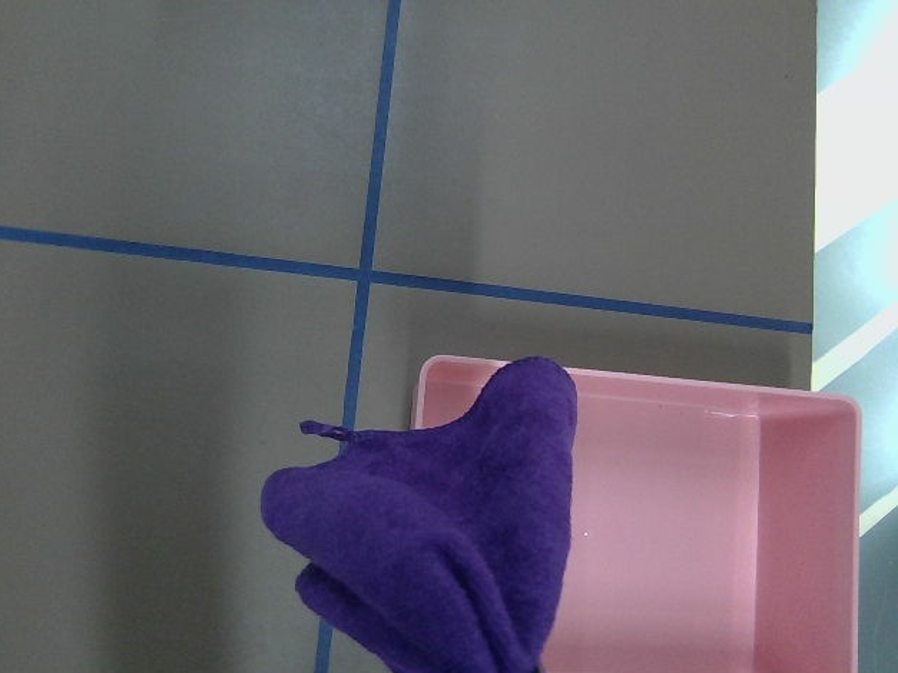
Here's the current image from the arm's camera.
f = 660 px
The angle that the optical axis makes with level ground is 78°.
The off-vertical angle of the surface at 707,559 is 89°.
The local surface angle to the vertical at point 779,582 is 5°.
